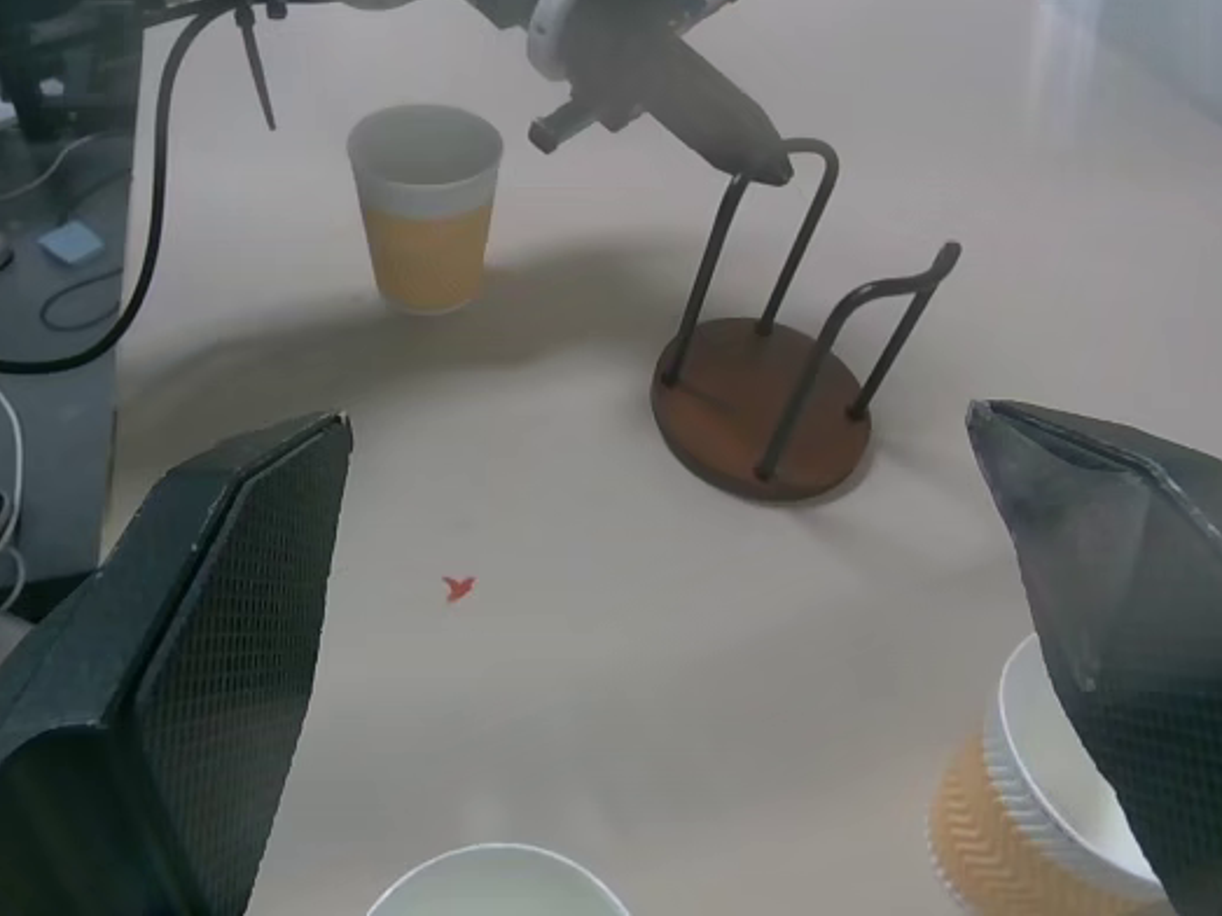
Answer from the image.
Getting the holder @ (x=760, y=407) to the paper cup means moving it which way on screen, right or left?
Left

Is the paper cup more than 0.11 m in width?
No

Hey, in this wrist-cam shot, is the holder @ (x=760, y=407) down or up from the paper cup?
Down

